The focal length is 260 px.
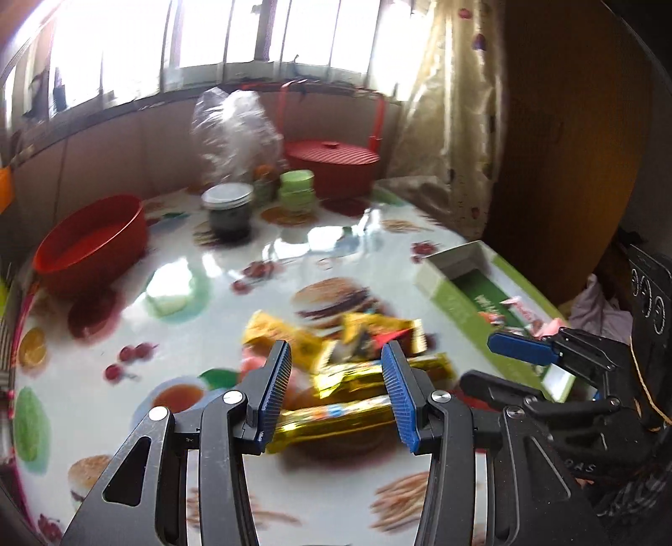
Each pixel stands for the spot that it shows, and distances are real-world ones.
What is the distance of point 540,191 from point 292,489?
3.625 ft

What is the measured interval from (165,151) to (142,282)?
1.104 ft

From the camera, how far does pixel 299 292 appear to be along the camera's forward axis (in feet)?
0.925

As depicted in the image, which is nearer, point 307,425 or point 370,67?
point 307,425

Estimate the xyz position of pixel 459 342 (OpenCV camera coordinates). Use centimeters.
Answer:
(14.0, 6.6, 25.6)

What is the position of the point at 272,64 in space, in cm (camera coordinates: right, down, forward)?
(-14.7, -52.5, 44.7)

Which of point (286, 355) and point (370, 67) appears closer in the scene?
point (286, 355)

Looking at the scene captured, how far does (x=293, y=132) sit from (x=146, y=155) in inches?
13.79

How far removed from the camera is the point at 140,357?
0.188 meters

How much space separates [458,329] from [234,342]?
0.239 meters

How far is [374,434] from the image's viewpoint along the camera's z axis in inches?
6.97

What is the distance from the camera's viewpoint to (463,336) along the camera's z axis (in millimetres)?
262

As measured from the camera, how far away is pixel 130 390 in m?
0.161

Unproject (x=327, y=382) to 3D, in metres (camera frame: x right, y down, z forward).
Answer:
(-0.004, 0.078, 0.190)

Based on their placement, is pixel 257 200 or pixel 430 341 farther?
pixel 257 200

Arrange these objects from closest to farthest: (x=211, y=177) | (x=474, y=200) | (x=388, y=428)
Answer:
1. (x=388, y=428)
2. (x=211, y=177)
3. (x=474, y=200)

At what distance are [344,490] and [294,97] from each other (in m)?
0.698

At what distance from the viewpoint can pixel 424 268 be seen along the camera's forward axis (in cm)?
29.6

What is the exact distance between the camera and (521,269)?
874 millimetres

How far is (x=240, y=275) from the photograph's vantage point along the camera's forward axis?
0.288 meters

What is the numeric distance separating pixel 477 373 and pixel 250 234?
0.325 metres

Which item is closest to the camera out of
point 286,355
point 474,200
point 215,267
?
point 286,355

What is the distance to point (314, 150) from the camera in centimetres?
47.0
